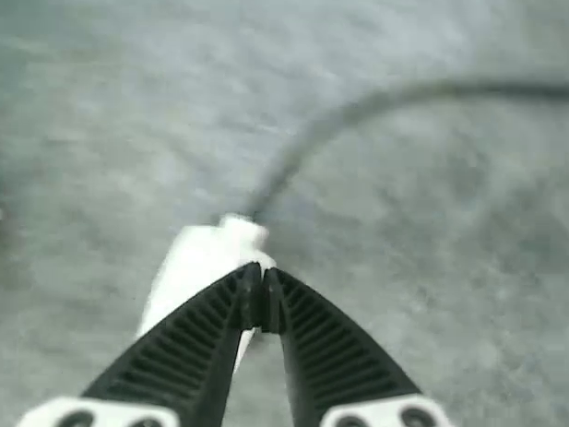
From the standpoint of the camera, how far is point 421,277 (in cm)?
14.3

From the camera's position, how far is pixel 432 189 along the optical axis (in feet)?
0.45

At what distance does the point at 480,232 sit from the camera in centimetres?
13.9

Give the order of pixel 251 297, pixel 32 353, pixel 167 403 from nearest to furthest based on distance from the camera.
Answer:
pixel 167 403
pixel 251 297
pixel 32 353

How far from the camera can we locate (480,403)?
158mm

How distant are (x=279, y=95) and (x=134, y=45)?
1.89 inches

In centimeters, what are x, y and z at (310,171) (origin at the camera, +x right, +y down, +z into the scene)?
(0.9, -1.4, 13.8)

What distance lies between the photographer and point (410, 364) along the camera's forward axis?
0.502 ft

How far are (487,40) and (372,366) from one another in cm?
10.0

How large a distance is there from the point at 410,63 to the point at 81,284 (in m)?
0.13

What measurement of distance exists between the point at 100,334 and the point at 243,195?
7.4cm

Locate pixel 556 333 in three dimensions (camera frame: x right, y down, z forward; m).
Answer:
(0.095, 0.042, 0.149)

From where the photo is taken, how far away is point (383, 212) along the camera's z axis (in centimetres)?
13.9

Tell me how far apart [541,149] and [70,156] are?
15.1 centimetres

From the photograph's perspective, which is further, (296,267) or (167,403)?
(296,267)

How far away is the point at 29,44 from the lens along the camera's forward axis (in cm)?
12.9

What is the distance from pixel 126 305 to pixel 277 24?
0.11 meters

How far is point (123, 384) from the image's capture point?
8.1 cm

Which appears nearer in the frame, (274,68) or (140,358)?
(140,358)

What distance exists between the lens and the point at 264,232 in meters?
0.14

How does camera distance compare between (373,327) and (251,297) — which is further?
(373,327)

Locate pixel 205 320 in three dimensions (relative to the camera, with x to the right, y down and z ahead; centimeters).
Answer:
(-1.9, 2.5, 9.8)

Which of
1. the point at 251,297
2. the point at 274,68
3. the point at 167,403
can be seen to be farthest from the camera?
the point at 274,68
